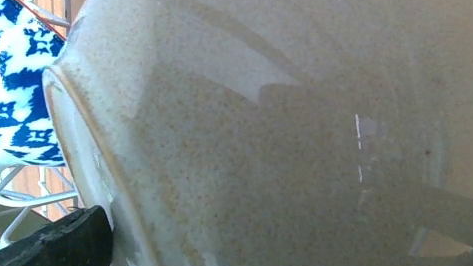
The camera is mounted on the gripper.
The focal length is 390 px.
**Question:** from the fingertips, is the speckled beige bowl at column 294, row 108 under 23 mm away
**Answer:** Nope

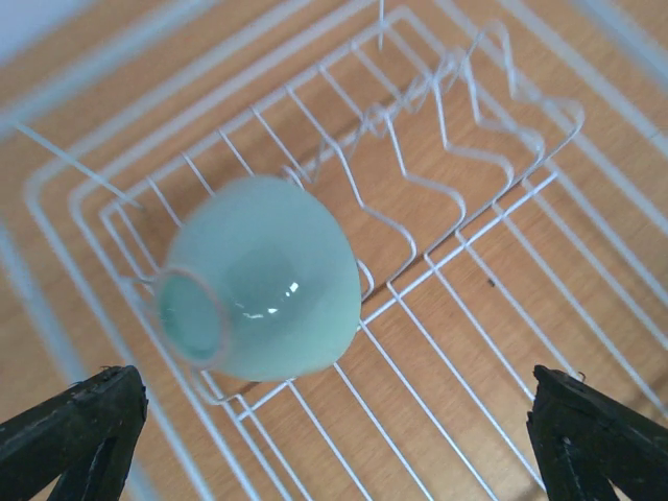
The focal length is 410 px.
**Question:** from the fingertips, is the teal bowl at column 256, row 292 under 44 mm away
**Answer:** Nope

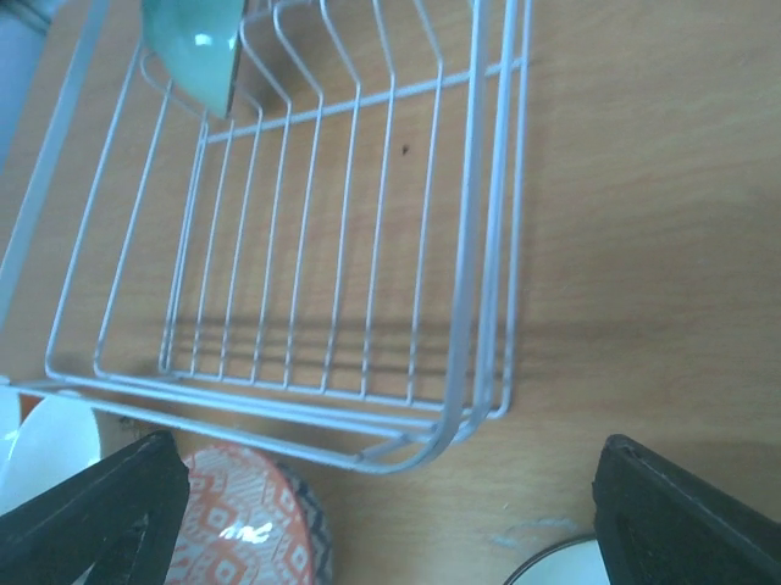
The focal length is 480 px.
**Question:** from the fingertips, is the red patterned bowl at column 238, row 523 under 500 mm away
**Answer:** Yep

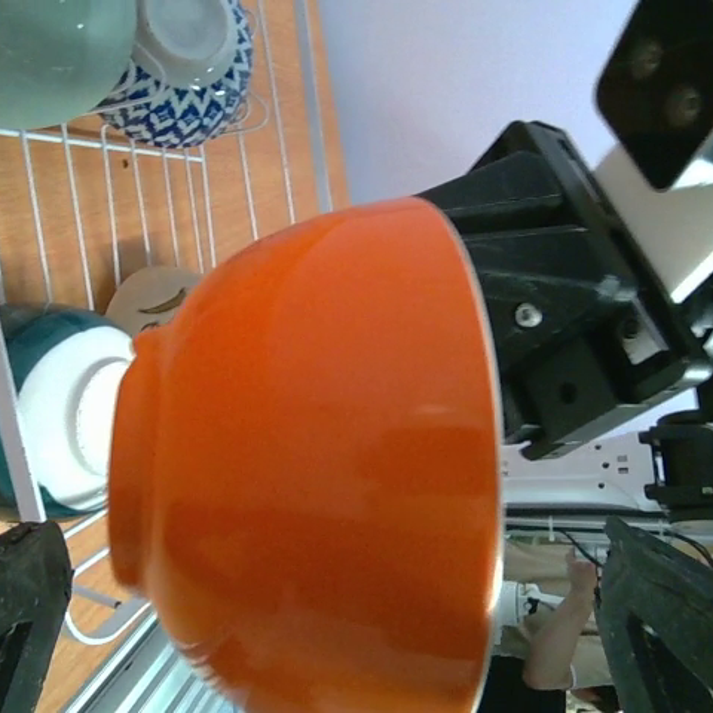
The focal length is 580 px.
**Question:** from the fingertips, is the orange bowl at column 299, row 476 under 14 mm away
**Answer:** Nope

